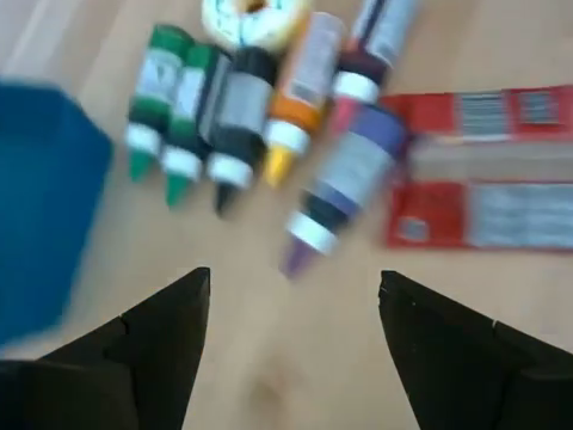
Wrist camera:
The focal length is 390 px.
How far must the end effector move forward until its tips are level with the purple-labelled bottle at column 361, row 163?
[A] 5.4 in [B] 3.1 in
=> [A] 5.4 in
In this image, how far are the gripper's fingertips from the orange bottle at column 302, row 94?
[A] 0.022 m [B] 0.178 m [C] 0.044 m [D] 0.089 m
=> [B] 0.178 m
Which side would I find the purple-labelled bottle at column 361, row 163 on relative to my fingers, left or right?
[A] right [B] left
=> [A] right
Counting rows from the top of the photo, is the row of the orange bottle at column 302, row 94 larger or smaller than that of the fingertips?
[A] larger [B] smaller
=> [B] smaller
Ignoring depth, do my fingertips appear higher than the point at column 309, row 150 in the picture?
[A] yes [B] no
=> [B] no
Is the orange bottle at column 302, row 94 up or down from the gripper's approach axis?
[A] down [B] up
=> [B] up
